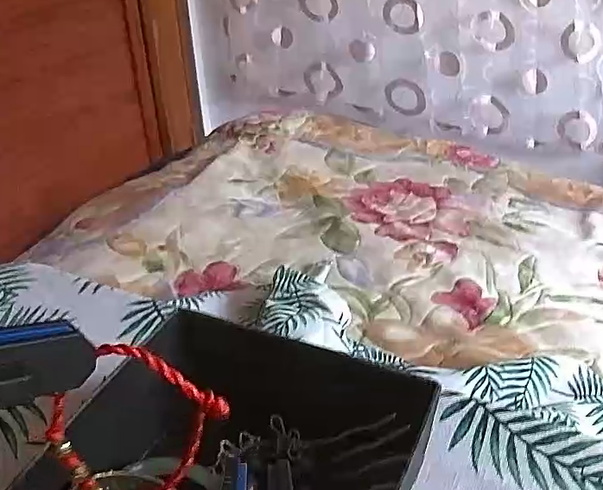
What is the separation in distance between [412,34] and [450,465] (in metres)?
1.858

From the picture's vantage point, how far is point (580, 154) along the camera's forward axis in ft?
5.759

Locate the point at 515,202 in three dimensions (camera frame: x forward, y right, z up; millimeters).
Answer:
(1086, 459, 106)

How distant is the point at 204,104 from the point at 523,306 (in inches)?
74.19

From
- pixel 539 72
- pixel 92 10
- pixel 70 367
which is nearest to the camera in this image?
pixel 70 367

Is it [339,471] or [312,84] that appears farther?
[312,84]

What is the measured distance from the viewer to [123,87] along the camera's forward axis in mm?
1185

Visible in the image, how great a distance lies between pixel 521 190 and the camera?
1.134 m

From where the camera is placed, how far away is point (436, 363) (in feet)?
2.178

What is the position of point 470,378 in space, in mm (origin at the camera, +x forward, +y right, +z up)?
(591, 201, -150)

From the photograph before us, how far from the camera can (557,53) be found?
162.4cm

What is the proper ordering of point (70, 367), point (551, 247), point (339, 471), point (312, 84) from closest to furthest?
1. point (70, 367)
2. point (339, 471)
3. point (551, 247)
4. point (312, 84)

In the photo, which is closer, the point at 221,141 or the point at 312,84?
the point at 221,141

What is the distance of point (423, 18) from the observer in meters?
1.780

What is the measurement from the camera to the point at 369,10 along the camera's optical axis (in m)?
1.845

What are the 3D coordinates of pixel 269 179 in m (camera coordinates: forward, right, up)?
(1.132, -0.067, 0.140)

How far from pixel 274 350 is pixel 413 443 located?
0.073 metres

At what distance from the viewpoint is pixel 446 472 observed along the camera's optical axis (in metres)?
0.226

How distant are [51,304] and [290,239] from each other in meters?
0.612

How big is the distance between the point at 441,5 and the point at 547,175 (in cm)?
87.8

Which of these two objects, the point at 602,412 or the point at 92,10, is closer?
the point at 602,412

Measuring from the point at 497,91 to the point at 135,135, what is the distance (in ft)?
4.166

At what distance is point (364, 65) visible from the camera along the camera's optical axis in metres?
1.968
